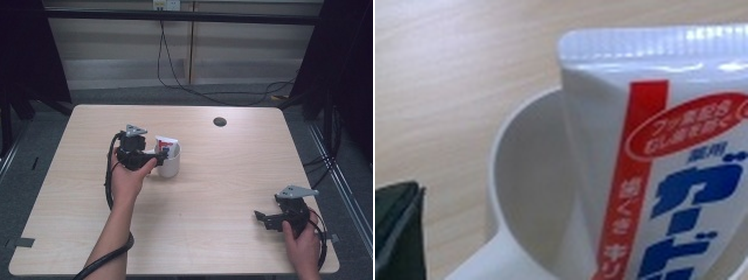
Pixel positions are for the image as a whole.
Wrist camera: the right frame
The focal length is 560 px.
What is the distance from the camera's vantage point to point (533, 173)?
0.17 metres

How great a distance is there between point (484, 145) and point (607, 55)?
0.19 meters

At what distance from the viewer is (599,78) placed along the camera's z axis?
9.7 cm

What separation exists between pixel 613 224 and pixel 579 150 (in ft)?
0.06

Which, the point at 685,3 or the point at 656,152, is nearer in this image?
the point at 656,152

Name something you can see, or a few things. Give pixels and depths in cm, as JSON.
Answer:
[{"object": "white toothpaste tube", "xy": [695, 160], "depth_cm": 11.5}]

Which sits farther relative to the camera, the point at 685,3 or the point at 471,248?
the point at 685,3

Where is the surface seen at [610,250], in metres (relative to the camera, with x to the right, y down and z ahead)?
(0.011, 0.025, 0.124)

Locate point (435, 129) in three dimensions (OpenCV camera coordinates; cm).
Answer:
(-6.3, -0.5, 28.0)

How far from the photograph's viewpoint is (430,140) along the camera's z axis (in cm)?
27.5

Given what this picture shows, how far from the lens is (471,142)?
278mm

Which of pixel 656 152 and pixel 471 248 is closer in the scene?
pixel 656 152

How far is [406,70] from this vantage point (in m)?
0.30

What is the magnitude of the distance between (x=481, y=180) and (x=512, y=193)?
0.10 meters

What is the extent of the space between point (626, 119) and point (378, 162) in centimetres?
18.8

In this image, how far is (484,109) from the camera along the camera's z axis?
29.4cm

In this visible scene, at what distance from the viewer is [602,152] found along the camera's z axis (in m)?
0.11

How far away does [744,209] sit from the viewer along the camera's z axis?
0.13 m
